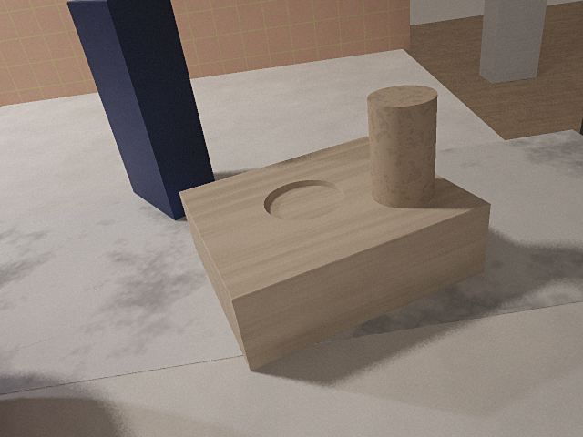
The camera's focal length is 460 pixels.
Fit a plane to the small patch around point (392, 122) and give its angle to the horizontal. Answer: 90°
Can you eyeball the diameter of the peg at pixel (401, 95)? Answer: 3.5 cm
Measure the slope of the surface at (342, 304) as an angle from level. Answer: 90°
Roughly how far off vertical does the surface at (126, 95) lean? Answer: 0°
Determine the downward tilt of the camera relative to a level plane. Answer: 31°
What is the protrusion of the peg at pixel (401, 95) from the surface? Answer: 5.7 cm
